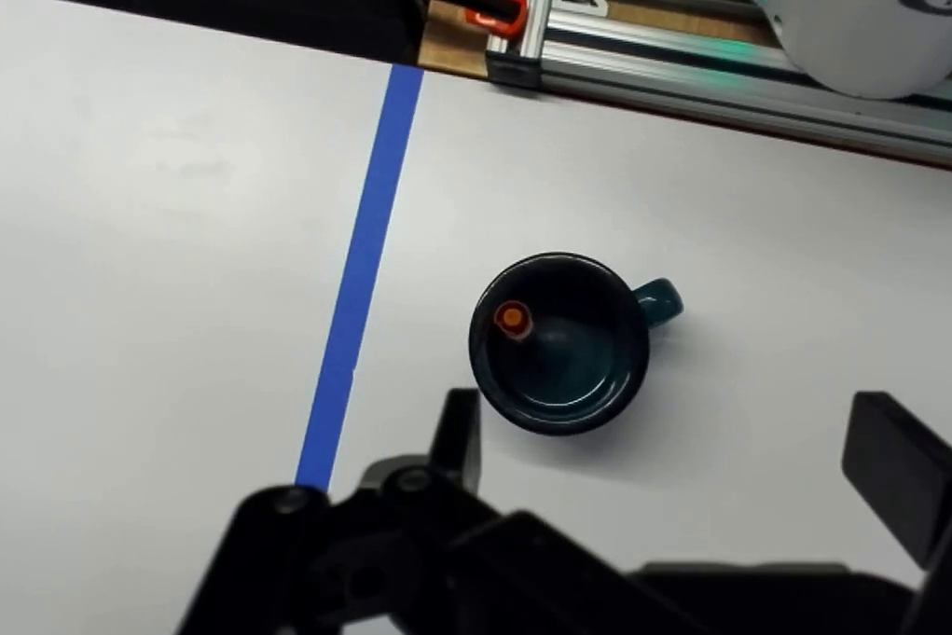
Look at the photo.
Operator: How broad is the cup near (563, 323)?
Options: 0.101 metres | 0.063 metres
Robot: 0.101 metres
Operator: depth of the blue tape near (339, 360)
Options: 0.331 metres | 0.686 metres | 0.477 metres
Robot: 0.477 metres
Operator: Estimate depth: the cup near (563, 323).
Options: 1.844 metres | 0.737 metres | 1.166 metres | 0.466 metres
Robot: 0.466 metres
